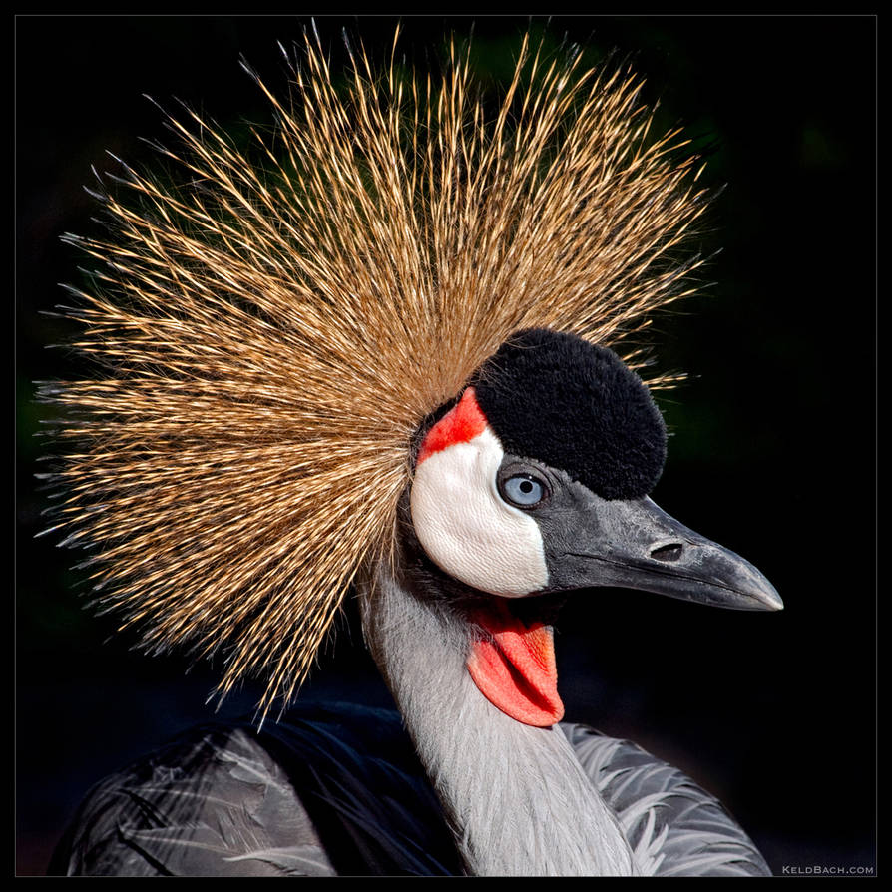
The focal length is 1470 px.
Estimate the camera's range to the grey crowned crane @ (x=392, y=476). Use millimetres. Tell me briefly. 377 millimeters or so.
